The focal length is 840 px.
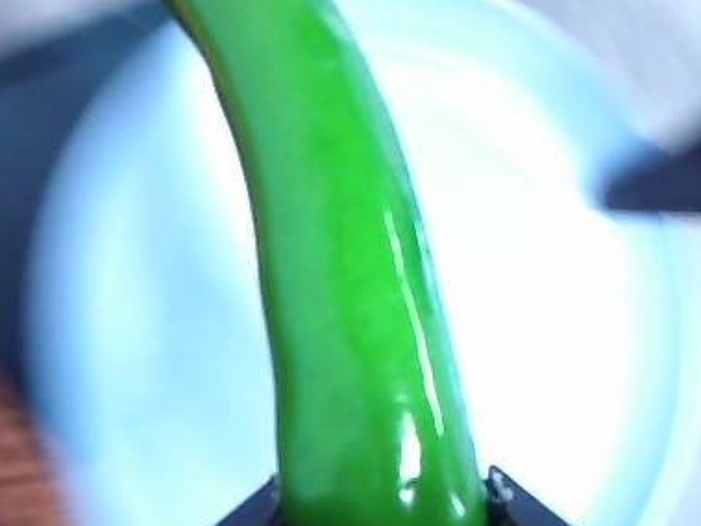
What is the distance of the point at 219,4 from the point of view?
12.6 cm

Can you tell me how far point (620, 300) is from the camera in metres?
0.400

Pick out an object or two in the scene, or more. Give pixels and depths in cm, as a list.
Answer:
- pepper [341,343]: 10.8 cm

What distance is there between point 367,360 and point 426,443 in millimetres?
13

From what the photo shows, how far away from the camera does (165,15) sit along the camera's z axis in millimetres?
404

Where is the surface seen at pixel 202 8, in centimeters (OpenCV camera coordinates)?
(-2.1, -3.7, 12.7)

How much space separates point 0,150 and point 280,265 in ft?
0.909

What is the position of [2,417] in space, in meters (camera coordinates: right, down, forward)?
(-0.105, 0.047, 0.259)

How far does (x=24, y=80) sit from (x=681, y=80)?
0.352 m

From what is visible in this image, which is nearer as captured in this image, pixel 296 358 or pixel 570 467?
pixel 296 358

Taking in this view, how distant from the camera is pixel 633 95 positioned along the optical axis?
474 mm

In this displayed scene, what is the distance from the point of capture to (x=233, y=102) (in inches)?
4.83

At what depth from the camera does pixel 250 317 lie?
34.0cm

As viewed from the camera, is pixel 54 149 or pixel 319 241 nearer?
pixel 319 241

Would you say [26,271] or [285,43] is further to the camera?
[26,271]

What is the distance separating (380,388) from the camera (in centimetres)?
10.5

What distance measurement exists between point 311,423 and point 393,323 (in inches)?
0.66

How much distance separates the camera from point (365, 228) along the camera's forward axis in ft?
0.369
